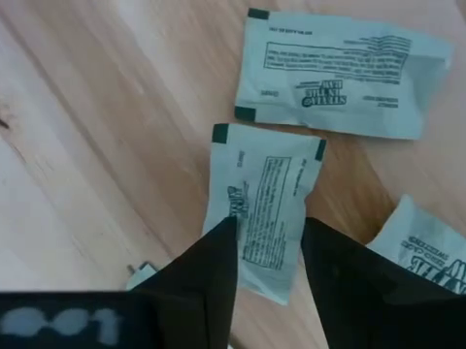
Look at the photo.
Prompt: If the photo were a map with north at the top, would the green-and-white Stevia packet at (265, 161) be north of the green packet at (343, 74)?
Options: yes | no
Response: no

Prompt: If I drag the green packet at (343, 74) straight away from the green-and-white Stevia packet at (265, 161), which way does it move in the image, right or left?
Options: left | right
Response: right

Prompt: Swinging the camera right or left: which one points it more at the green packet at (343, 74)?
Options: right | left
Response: right

